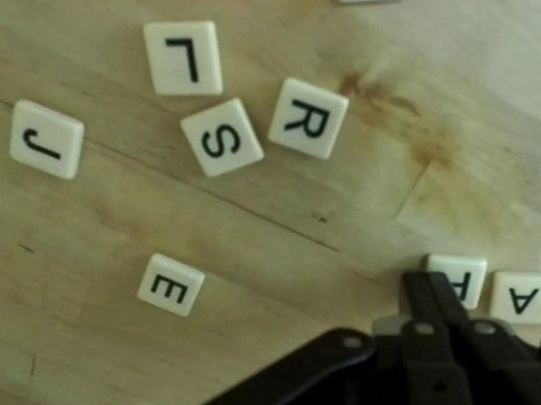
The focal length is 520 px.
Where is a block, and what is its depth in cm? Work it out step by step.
Position in the image: (310, 109)
Edges: (276, 107), (340, 130)
Apparent size = sqrt((340 - 276)^2 + (130 - 107)^2) = 68 px
Real size ≈ 1.9 cm
Depth = focal length * real size / apparent size = 520 * 1.9 / 68 = 14.5 cm
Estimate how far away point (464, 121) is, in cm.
14.8
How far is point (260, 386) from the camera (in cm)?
10.4
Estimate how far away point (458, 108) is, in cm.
14.6
